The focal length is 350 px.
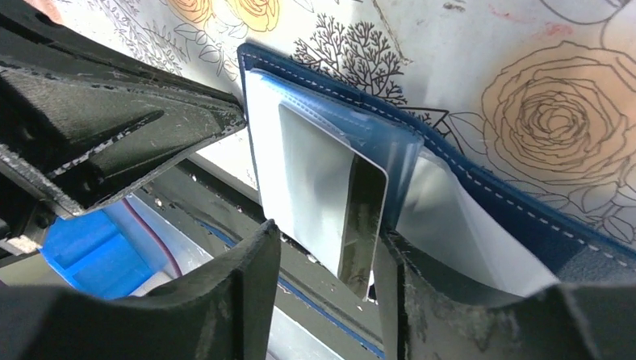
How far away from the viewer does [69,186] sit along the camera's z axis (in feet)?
0.475

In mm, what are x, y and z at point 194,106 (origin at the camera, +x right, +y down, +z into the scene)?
(-52, -31, 150)

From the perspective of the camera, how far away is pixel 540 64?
0.265 feet

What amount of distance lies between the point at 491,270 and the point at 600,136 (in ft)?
0.157

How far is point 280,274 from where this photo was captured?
0.273 metres

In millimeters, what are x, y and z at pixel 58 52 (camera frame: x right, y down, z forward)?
(-93, -46, 127)

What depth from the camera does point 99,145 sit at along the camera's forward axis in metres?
0.142

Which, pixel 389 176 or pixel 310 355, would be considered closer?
pixel 389 176

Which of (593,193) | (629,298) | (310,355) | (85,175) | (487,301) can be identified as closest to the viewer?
(629,298)

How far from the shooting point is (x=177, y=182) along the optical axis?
11.66 inches

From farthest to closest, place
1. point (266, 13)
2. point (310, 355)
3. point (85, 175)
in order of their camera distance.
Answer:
point (310, 355)
point (85, 175)
point (266, 13)

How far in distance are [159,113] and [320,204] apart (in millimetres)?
77

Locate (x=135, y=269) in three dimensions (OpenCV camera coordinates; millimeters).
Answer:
(-363, 178, 699)

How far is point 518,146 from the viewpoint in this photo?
0.095 m

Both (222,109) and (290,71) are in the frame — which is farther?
(222,109)

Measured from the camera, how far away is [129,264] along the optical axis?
0.688m

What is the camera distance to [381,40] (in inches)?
4.06

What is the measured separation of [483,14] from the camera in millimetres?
82

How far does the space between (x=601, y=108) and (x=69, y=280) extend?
75.2 cm

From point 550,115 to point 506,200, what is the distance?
1.11 inches

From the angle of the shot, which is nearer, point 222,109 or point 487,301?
point 487,301

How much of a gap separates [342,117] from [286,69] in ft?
0.114

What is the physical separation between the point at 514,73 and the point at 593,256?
0.185ft
